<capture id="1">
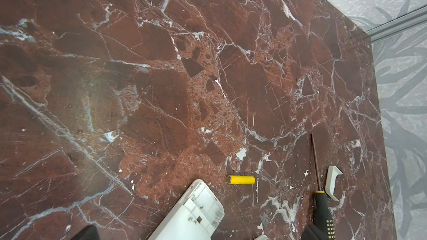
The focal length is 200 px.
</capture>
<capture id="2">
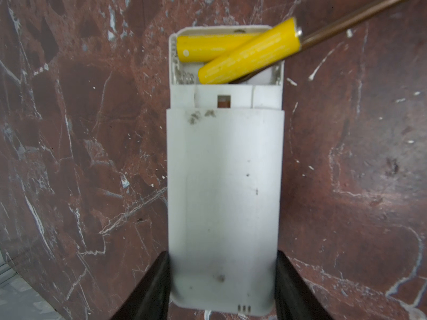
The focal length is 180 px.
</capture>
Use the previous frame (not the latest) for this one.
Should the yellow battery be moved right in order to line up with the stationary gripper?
Nope
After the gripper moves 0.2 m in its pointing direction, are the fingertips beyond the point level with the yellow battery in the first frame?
Yep
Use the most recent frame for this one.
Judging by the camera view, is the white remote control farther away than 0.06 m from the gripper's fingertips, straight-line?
Nope
